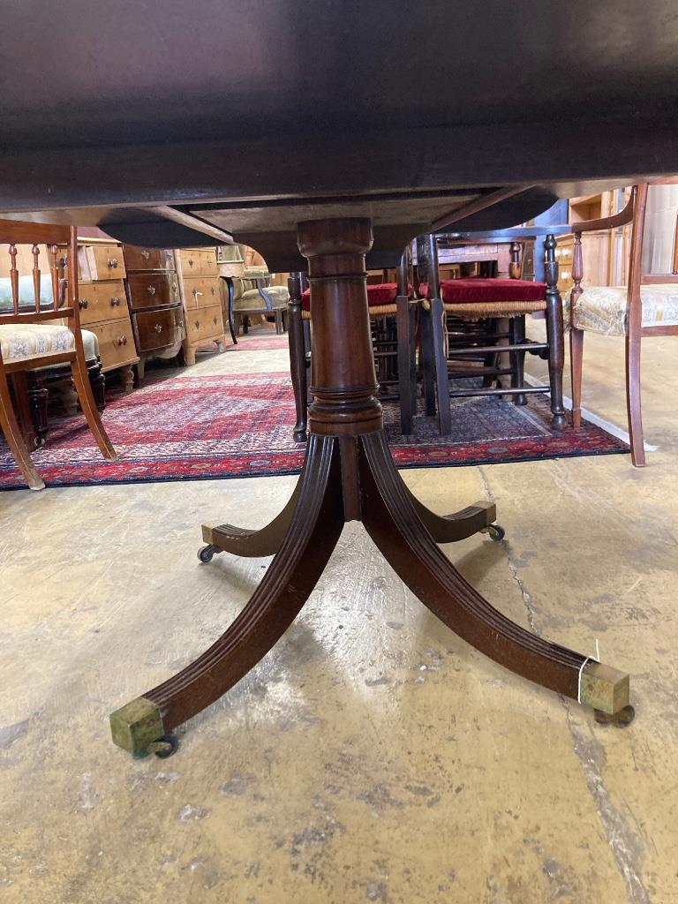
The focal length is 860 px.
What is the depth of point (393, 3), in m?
0.757
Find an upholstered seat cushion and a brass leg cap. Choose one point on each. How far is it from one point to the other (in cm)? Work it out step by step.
Upholstered seat cushion: pixel (488, 290), depth ≈ 249.1 cm
Brass leg cap: pixel (137, 726), depth ≈ 108.2 cm
Difference across the image ≈ 106.1 cm
Depth difference = 249.1 − 108.2 = 140.9 cm
Distance = √(difference across the image² + depth difference²) = √(106.1² + 140.9²) = 176.4 cm
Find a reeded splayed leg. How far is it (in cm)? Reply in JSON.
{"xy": [254, 615], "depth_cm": 121.5}
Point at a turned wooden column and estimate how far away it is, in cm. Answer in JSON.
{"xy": [341, 327], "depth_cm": 123.9}
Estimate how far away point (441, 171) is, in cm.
90.4
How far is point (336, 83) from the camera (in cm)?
81.8
